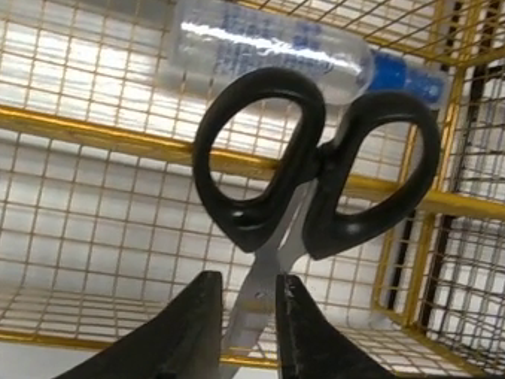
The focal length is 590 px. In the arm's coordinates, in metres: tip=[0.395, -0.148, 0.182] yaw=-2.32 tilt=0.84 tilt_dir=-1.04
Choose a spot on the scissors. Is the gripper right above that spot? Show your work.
Scissors: at (291, 221)
Where the gripper would land: (165, 223)
Error right in the image ≈ 0.019 m
Error up in the image ≈ 0.015 m
Image right, in the arm's axes = (cos(yaw), sin(yaw)) = (cos(-2.32), sin(-2.32)) = (-0.681, -0.732)
Image up, in the arm's axes = (-sin(yaw), cos(yaw)) = (0.732, -0.681)
Move = error right · image right + error up · image up = 0.019 · (-0.681, -0.732) + 0.015 · (0.732, -0.681) = (-0.002, -0.024) m
Goal = tip + move = (0.395, -0.148) + (-0.002, -0.024) = (0.393, -0.172) m
Distance to move = √((-0.002)² + (-0.024)²) = 0.024 m
Lined up (within 0.02 m)? 0.024 ≥ 0.02, so no
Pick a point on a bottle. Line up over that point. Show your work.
Bottle: at (225, 39)
Where the gripper would land: (165, 223)
Error right in the image ≈ 0.021 m
Error up in the image ≈ 0.086 m
Image right, in the arm's axes = (cos(yaw), sin(yaw)) = (cos(-2.32), sin(-2.32)) = (-0.681, -0.732)
Image up, in the arm's axes = (-sin(yaw), cos(yaw)) = (0.732, -0.681)
Move = error right · image right + error up · image up = 0.021 · (-0.681, -0.732) + 0.086 · (0.732, -0.681) = (0.049, -0.074) m
Goal = tip + move = (0.395, -0.148) + (0.049, -0.074) = (0.444, -0.222) m
Distance to move = √(0.049² + (-0.074)²) = 0.089 m
Lined up to begin with (within 0.02 m)? 0.089 ≥ 0.02, so no
